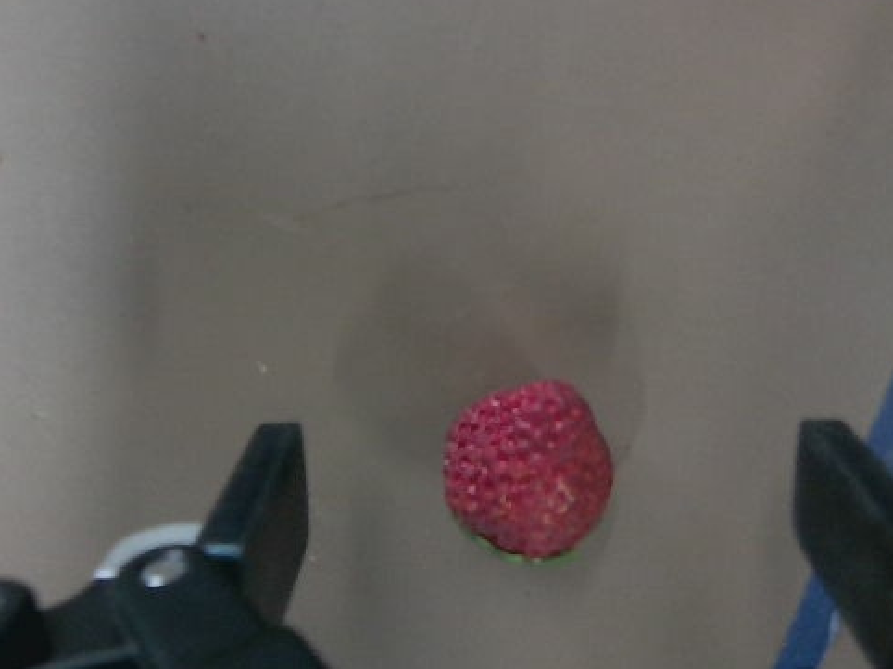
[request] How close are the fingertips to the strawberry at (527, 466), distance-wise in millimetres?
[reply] 7
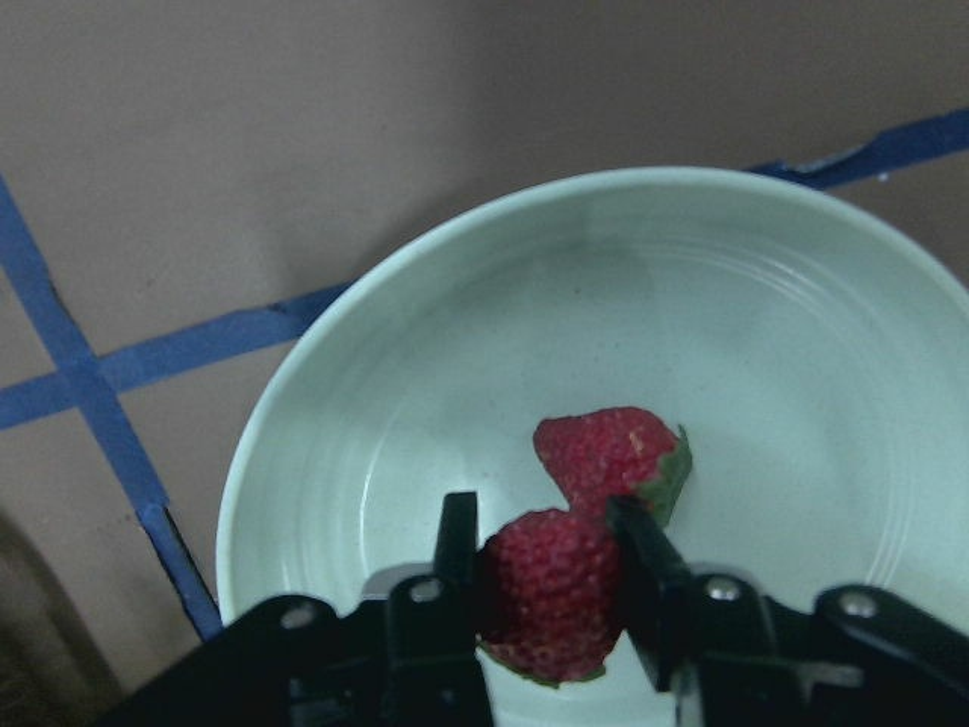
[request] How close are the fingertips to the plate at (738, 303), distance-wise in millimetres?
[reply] 69
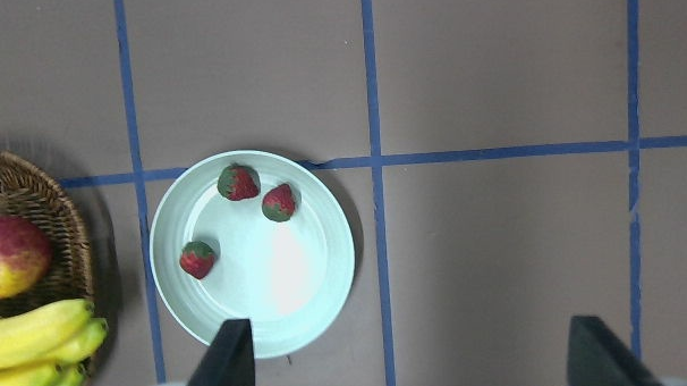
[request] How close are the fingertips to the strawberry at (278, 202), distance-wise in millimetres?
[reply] 347
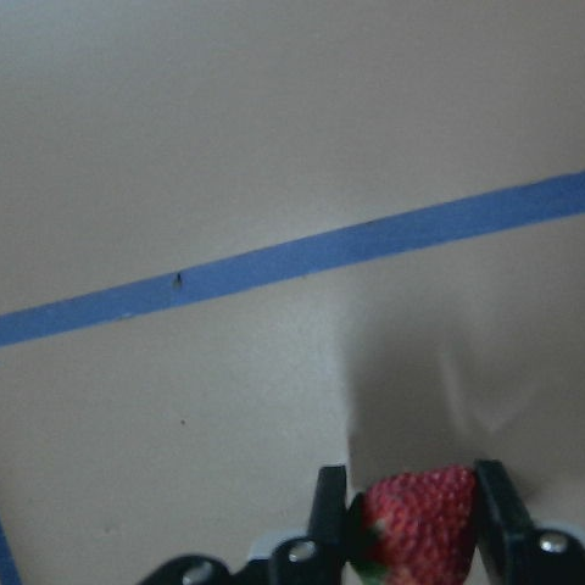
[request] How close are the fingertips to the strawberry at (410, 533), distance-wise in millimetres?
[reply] 28
